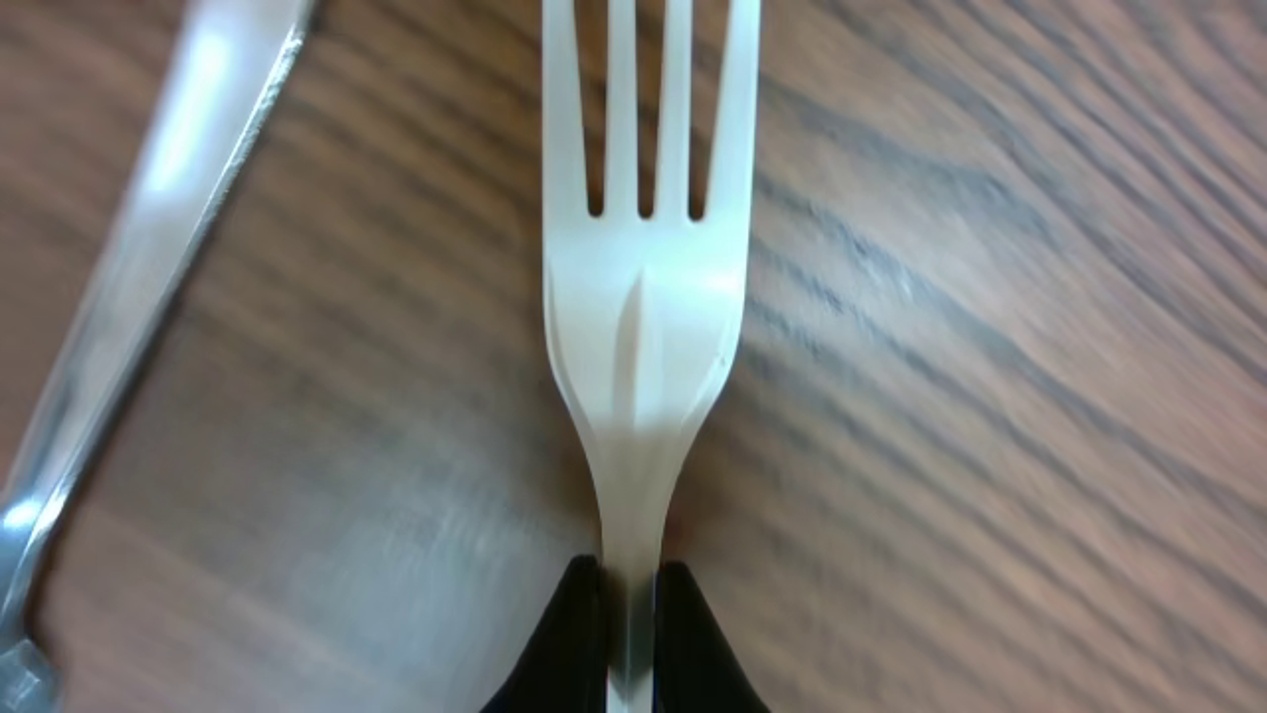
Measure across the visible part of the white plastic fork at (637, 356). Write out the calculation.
Actual span ≈ 2.6 cm
Endpoints: (551, 356), (733, 356)
Span in pixels = 733 - 551 = 182 px
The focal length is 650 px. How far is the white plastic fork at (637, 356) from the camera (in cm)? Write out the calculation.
Distance = focal length × actual span / span in pixels = 650 × 2.6 / 182 = 9.3 cm
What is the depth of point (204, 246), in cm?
9.3
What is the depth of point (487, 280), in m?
0.09
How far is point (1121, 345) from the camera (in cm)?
9.5
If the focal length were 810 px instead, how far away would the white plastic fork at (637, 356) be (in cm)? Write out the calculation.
Distance = focal length × actual span / span in pixels = 810 × 2.6 / 182 = 11.6 cm
